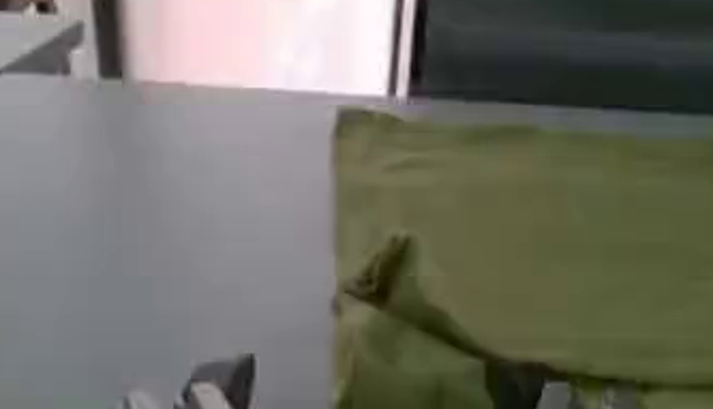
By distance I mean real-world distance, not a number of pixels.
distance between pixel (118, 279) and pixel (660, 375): 0.218 metres.
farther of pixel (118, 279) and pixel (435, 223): Pixel (435, 223).
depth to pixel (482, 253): 0.335 metres.
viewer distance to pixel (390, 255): 0.276 metres.
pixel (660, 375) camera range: 0.263 metres.
